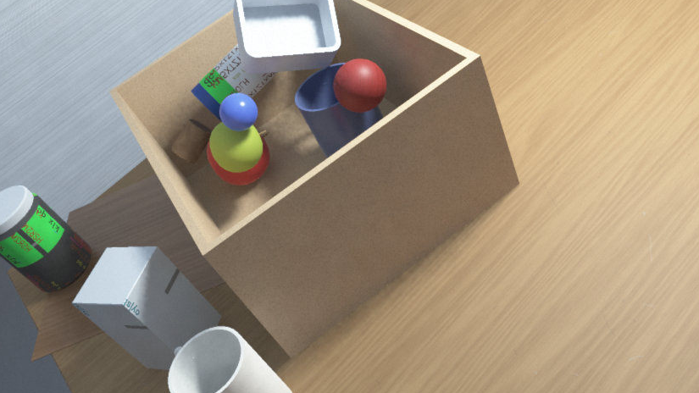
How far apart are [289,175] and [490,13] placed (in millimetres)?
379

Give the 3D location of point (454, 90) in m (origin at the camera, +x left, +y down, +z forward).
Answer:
(-0.095, -0.096, 0.591)

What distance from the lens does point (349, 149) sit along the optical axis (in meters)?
0.566

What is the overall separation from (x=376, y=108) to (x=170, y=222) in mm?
333

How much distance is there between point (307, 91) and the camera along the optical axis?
0.789 meters

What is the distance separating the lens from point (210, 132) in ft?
2.810

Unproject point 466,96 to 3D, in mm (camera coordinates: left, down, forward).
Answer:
(-108, -92, 601)

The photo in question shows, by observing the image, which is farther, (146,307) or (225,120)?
(225,120)

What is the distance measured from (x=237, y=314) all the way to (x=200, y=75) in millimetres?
343

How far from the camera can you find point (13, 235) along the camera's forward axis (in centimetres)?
80.9

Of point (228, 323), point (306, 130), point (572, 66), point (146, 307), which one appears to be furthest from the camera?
point (306, 130)

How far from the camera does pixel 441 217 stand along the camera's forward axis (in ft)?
2.172

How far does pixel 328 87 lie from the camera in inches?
31.61

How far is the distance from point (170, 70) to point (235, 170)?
0.188m

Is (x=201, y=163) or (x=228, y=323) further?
(x=201, y=163)

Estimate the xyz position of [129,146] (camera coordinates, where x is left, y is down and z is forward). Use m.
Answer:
(0.440, -0.101, 1.309)

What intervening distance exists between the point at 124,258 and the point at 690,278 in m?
0.524

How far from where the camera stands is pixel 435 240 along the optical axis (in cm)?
67.3

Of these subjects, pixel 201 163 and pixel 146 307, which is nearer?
pixel 146 307

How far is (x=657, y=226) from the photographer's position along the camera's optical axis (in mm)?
595

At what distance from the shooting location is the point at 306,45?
78.3 cm

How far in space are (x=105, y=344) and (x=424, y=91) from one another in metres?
0.487

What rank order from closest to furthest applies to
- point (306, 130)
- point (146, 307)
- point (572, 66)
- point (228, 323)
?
point (146, 307) < point (228, 323) < point (572, 66) < point (306, 130)
